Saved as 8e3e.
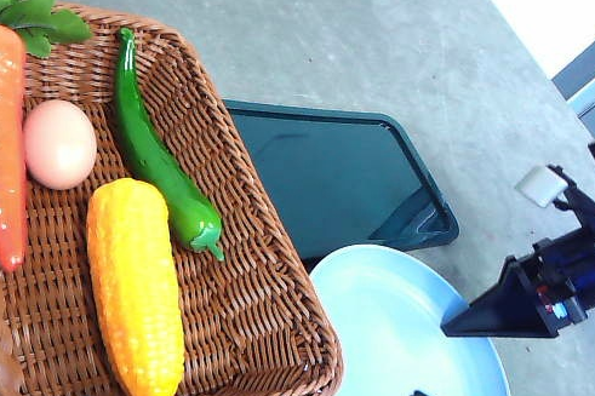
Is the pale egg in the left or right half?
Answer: left
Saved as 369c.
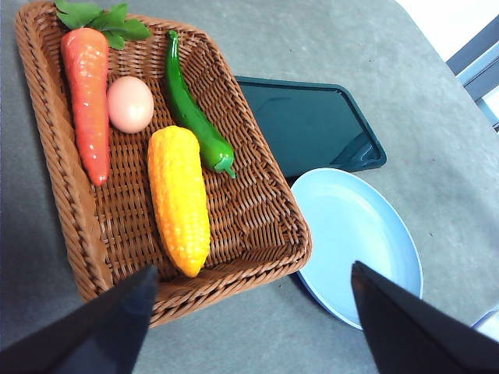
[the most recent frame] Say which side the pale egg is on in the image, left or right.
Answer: left
